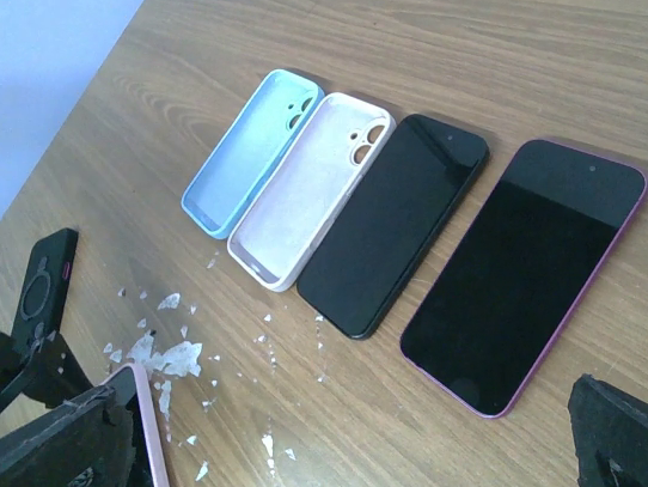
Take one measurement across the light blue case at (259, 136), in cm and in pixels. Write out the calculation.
Physical size ≈ 15.3 cm
Edges: (198, 225), (300, 78)
Apparent size = √((300 − 198)² + (225 − 78)²) = 179 px
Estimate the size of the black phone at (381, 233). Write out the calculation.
Physical size ≈ 14.6 cm
Edges: (327, 318), (452, 126)
Apparent size = √((452 − 327)² + (318 − 126)²) = 229 px
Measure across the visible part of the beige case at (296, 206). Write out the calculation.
Physical size ≈ 15.3 cm
Edges: (251, 274), (366, 102)
Apparent size = √((366 − 251)² + (274 − 102)²) = 207 px
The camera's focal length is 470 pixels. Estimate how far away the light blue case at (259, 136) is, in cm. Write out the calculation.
Depth = focal length × physical size / apparent size = 470 × 15.3 / 179 = 40.2 cm
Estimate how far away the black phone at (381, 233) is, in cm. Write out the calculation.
Depth = focal length × physical size / apparent size = 470 × 14.6 / 229 = 30.0 cm
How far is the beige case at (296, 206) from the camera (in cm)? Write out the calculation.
Depth = focal length × physical size / apparent size = 470 × 15.3 / 207 = 34.7 cm
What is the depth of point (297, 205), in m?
0.35
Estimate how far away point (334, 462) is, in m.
0.27
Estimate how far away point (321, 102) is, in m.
0.37
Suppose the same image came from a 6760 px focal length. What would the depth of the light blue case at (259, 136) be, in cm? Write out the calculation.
Depth = focal length × physical size / apparent size = 6760 × 15.3 / 179 = 577.8 cm
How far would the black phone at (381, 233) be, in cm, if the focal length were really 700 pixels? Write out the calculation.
Depth = focal length × physical size / apparent size = 700 × 14.6 / 229 = 44.6 cm
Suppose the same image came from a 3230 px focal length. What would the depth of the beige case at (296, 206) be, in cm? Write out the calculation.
Depth = focal length × physical size / apparent size = 3230 × 15.3 / 207 = 238.7 cm
